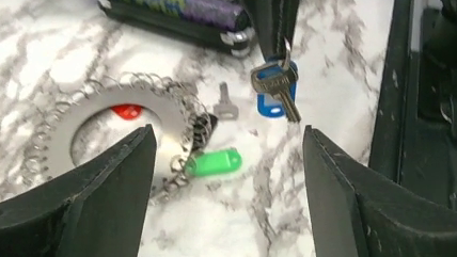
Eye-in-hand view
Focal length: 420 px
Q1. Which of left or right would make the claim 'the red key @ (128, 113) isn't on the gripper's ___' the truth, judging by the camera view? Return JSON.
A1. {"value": "right"}

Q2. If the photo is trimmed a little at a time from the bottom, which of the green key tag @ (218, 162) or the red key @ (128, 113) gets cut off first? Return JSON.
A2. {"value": "the green key tag"}

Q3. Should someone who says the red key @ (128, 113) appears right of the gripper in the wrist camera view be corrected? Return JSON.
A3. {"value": "yes"}

